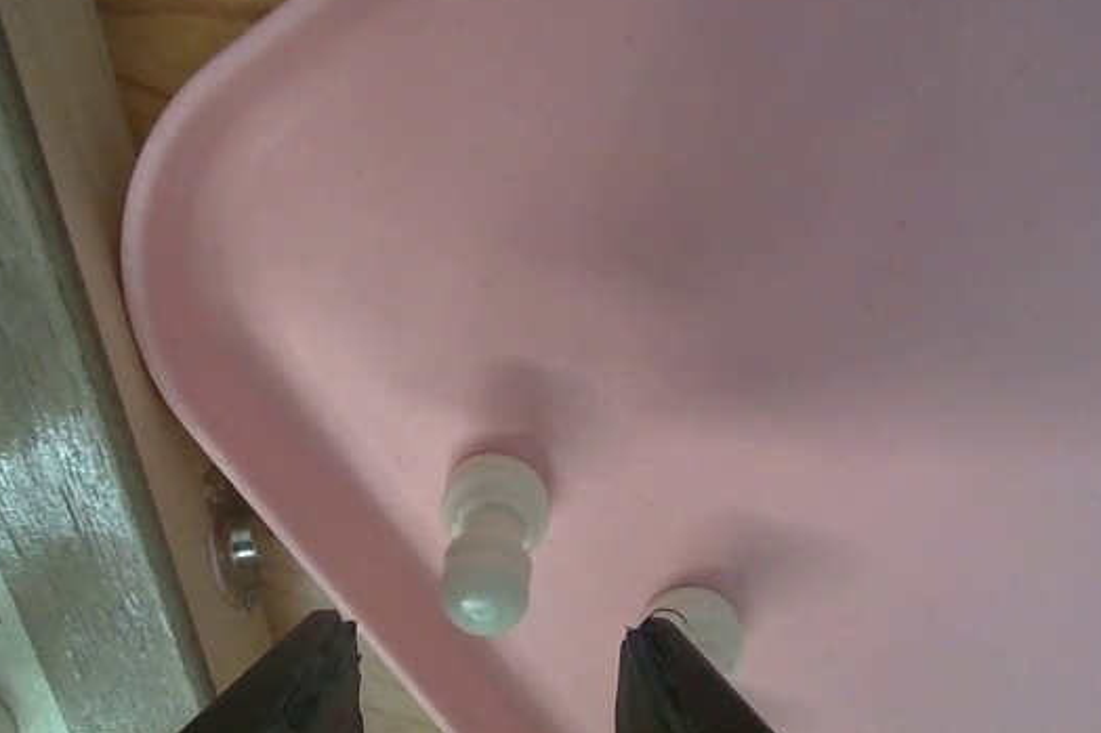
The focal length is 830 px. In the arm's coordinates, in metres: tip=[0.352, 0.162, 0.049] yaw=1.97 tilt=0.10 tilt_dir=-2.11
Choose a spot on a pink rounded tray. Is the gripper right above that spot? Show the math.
Pink rounded tray: pixel (721, 194)
Spot straight below the gripper: (500, 618)
Gap right in the picture ≈ 0.027 m
Gap up in the picture ≈ 0.048 m
Picture right, in the arm's axes = (cos(yaw), sin(yaw)) = (cos(1.97), sin(1.97)) = (-0.389, 0.921)
Picture up, in the arm's axes = (-sin(yaw), cos(yaw)) = (-0.921, -0.389)
Move = gap right · picture right + gap up · picture up = 0.027 · (-0.389, 0.921) + 0.048 · (-0.921, -0.389) = (-0.055, 0.006) m
Goal = tip + move = (0.352, 0.162) + (-0.055, 0.006) = (0.297, 0.168) m
Distance to move = √((-0.055)² + 0.006²) = 0.055 m
Lined up (within 0.02 m)? 0.055 ≥ 0.02, so no
